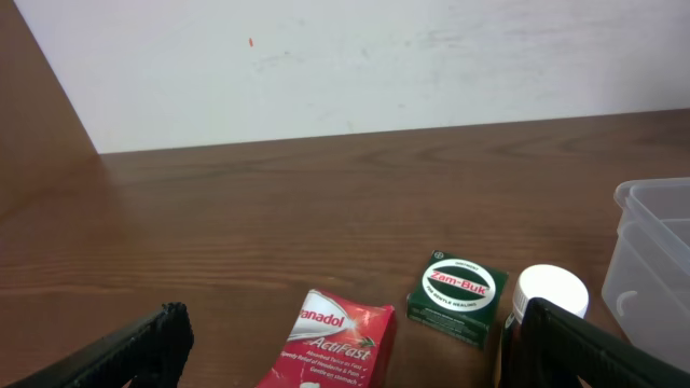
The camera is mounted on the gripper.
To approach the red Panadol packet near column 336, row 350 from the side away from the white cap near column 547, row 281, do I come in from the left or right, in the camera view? left
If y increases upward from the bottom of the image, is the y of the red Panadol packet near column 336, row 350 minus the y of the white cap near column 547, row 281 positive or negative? negative
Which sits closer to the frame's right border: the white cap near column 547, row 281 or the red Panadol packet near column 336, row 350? the white cap
